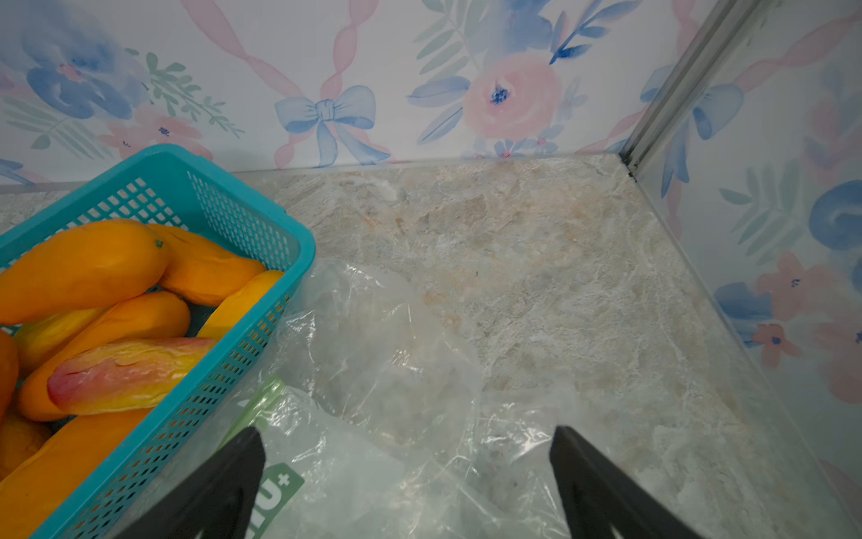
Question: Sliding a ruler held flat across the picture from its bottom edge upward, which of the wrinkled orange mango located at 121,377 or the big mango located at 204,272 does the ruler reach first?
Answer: The wrinkled orange mango

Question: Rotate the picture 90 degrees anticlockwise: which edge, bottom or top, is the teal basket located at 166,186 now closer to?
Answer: Bottom

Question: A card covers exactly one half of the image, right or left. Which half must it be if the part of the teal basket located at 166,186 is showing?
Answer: Right

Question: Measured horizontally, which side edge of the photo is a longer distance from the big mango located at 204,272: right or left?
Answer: Right

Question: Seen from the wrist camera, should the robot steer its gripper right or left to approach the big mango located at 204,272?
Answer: Left

